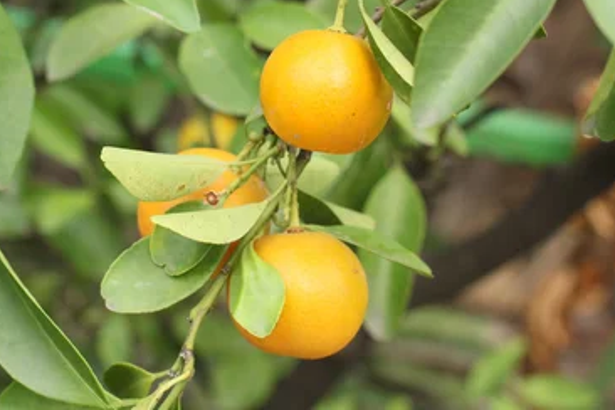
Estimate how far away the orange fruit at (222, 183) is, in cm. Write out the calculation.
Edge pixels: (136, 221), (264, 182)
Real span ≈ 5.4 cm
Apparent span = sqrt((264 - 136)^2 + (221 - 182)^2) = 134 px
Focal length ≈ 1060 px
Depth = focal length * real span / apparent span = 1060 * 5.4 / 134 = 42.7 cm
